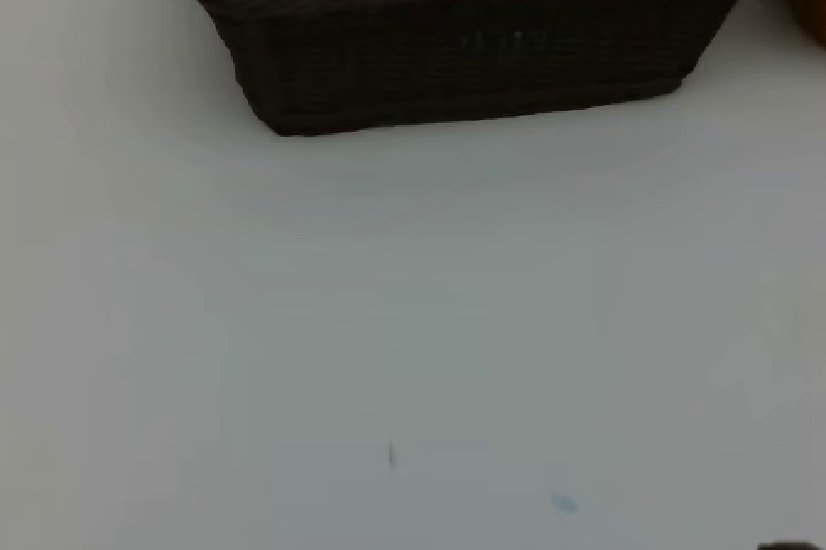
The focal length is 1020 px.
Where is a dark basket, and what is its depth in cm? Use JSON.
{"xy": [505, 36], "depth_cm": 46.2}
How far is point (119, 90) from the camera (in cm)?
52.2
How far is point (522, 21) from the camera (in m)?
0.45
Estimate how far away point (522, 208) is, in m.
0.48
